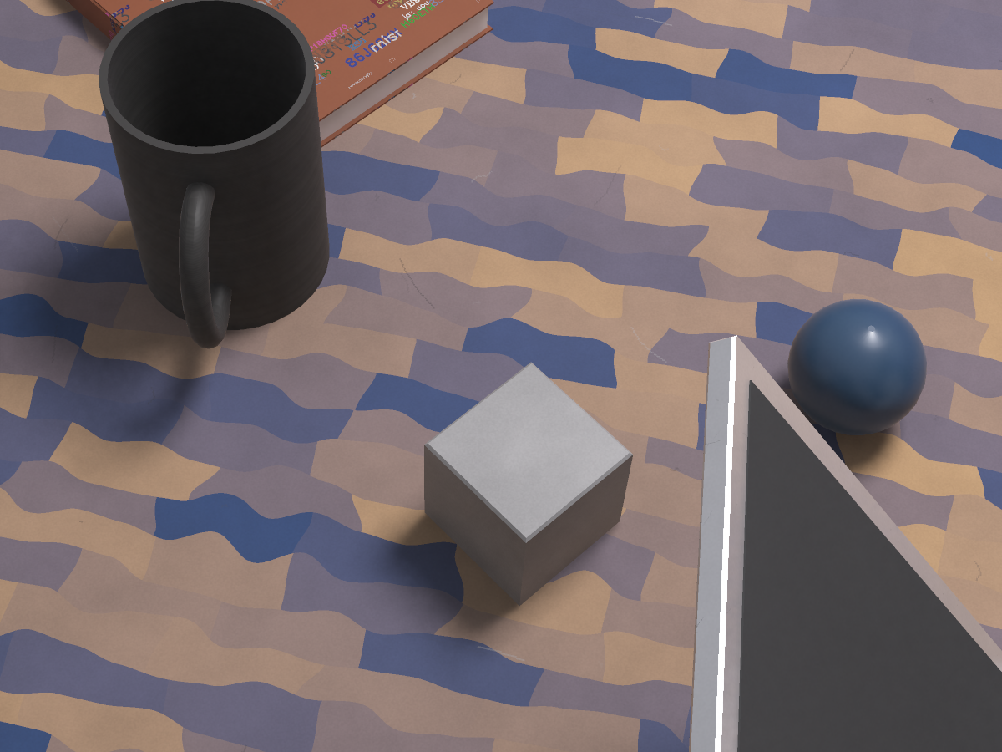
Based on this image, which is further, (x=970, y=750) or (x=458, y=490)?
(x=458, y=490)

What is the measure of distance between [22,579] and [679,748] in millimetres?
236

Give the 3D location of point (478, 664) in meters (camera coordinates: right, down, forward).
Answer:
(-0.008, 0.099, 0.584)

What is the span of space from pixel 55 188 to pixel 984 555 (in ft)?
1.282

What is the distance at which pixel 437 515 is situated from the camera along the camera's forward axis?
0.606m

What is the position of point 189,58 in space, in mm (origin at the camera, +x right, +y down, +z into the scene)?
(-115, -118, 628)

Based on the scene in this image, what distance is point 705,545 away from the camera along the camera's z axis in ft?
1.327

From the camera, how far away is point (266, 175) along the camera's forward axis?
0.588m

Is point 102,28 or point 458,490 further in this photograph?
point 102,28

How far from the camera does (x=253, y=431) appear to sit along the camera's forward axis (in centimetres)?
63.2

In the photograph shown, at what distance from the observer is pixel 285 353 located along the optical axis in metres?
0.651

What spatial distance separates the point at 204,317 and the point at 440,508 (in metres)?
0.106

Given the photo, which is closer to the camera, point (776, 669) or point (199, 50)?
point (776, 669)

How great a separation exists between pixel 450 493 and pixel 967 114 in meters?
0.304

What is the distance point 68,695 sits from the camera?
573mm

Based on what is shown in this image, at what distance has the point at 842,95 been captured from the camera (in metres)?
0.733

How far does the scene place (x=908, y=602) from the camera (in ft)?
1.642
